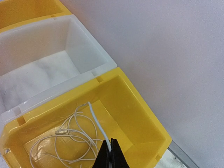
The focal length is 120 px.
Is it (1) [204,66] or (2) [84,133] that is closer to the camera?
(1) [204,66]

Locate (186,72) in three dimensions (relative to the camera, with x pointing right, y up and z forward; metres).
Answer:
(0.107, 0.015, 0.144)

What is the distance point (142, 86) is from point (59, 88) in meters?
0.146

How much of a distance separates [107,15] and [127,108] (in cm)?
14.4

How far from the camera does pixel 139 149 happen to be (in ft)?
0.485

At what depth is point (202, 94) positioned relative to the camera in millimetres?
141

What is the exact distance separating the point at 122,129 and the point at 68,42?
0.584 ft

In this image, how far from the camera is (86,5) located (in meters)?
0.182

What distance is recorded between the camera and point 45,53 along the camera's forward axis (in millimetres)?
195

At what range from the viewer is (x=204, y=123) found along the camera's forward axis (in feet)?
0.520

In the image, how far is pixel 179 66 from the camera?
147mm

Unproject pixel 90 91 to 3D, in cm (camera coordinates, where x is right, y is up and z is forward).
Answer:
(-2.0, -0.9, 12.7)

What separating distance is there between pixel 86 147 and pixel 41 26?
18.9cm

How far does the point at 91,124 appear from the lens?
0.177 meters

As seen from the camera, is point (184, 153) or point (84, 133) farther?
point (184, 153)

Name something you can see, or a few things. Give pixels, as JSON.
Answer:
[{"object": "white cable", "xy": [97, 122]}]

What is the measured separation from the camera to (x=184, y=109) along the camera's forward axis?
0.573 feet

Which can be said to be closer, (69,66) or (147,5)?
(147,5)
